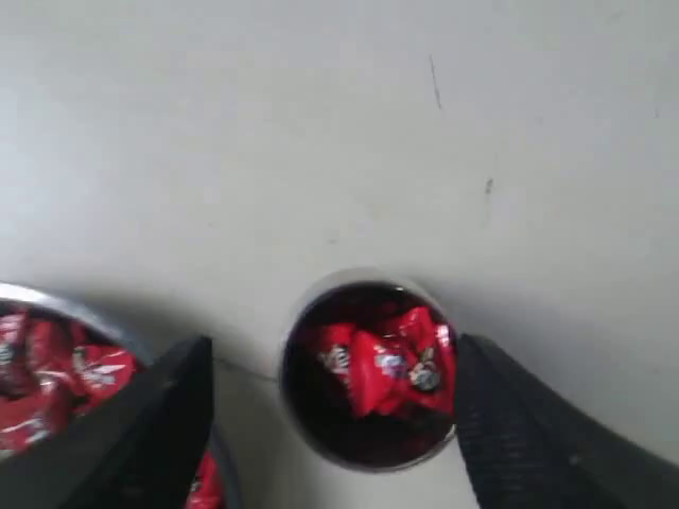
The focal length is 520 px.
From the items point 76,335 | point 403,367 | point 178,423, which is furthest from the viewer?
point 76,335

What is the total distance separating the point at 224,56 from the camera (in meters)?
0.259

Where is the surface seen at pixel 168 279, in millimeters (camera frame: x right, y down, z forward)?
(-83, 23, 257)

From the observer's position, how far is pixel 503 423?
0.302ft

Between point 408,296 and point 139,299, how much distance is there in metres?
0.141

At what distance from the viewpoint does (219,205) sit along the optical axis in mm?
258

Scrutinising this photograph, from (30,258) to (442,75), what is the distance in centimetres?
22.1

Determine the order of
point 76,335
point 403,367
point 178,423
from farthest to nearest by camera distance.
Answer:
point 76,335 → point 403,367 → point 178,423

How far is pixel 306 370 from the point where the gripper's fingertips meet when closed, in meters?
0.069

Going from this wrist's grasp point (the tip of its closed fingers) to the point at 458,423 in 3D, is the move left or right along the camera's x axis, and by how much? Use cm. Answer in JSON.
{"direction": "right", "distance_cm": 2.7}

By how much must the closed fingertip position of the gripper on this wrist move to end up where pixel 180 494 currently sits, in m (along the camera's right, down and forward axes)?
(-0.029, 0.018, -0.021)

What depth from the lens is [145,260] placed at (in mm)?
258

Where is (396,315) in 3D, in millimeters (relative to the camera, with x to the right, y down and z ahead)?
(21, 31, 191)

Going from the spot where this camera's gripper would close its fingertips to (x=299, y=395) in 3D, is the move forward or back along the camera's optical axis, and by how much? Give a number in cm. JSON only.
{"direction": "forward", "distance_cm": 6.5}

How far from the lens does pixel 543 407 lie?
8.6cm

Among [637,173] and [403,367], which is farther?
[637,173]

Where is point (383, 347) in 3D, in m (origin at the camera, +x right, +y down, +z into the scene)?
(0.016, 0.040, 0.180)

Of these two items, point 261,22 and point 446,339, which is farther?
point 261,22

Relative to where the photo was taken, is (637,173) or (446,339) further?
(637,173)

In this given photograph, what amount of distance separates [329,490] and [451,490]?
0.058m

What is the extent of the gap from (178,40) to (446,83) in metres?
0.133

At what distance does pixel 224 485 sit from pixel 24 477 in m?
0.170

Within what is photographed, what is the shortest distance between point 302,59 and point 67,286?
160 mm

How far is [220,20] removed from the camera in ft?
0.849

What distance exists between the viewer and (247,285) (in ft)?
0.842

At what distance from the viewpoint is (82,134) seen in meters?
0.258

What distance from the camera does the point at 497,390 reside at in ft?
0.309
